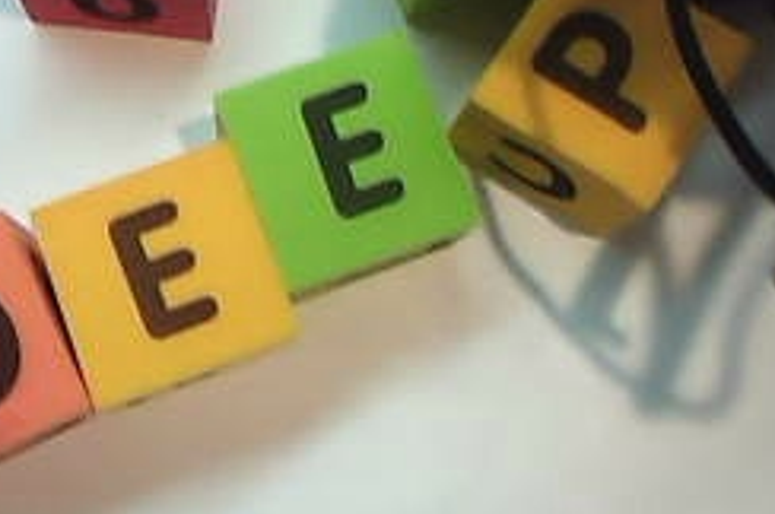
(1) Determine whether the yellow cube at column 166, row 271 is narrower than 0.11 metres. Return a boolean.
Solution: True
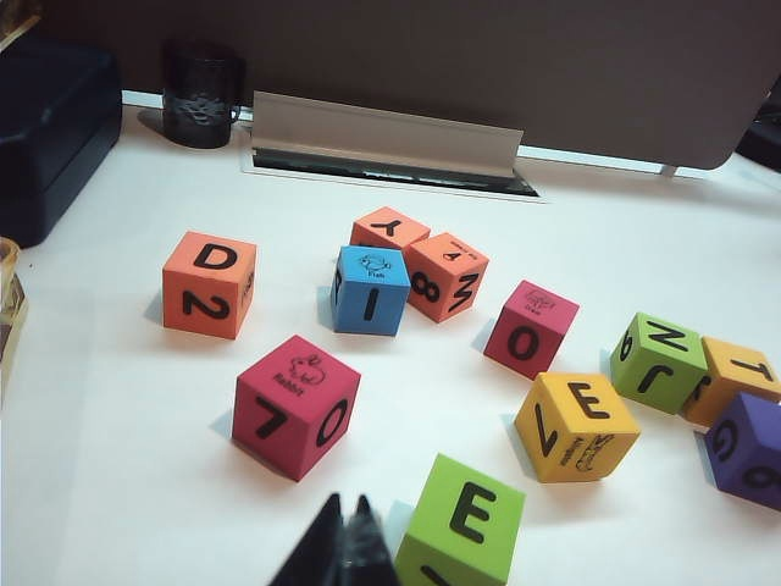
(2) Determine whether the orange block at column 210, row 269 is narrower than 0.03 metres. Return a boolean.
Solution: False
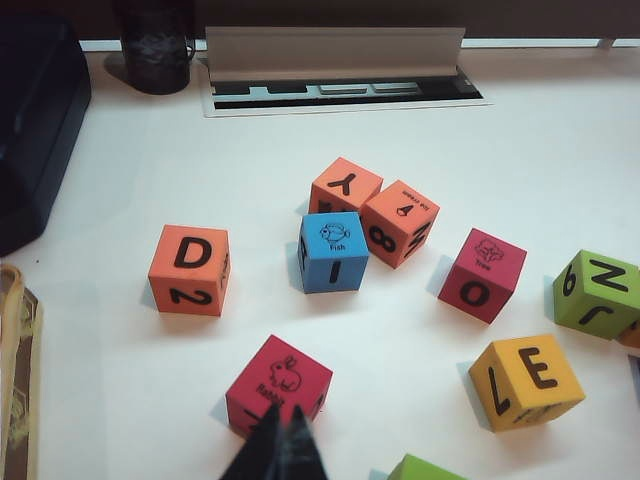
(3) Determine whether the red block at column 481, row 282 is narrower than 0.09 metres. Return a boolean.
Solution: True
